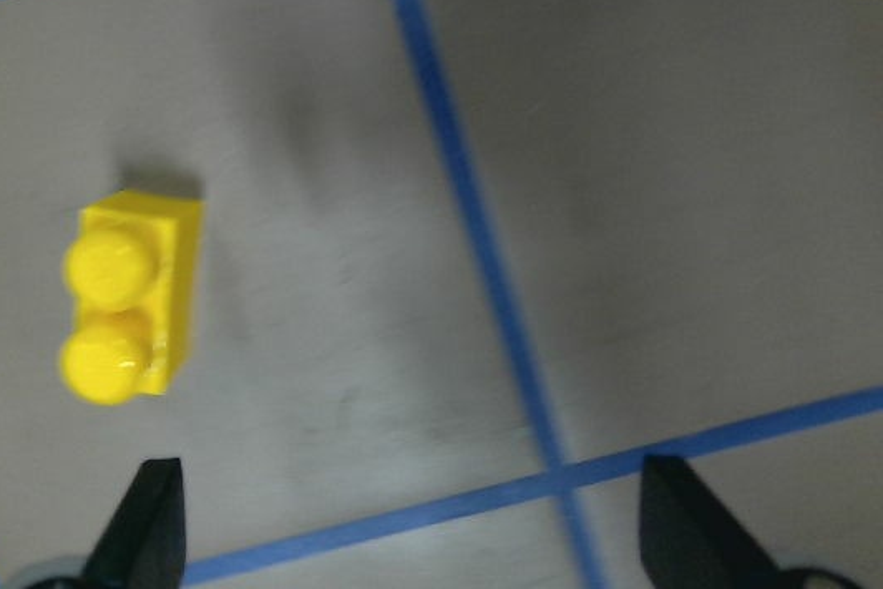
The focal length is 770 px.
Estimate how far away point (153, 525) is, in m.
0.12
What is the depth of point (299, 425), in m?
0.30
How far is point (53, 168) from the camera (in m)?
0.28
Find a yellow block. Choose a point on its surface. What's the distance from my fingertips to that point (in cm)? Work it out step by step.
Where the fingertips would meet: pixel (416, 469), depth ≈ 16.0 cm
Yellow block: pixel (131, 256), depth ≈ 23.8 cm
Ahead = object depth - fingertip depth = 23.8 - 16.0 = 7.8 cm
Right of the fingertips ≈ -8.2 cm
Down from the fingertips ≈ -3.8 cm
Total distance = sqrt(ahead^2 + right^2 + down^2) = sqrt(7.8^2 + (-8.2)^2 + (-3.8)^2) = 11.9 cm
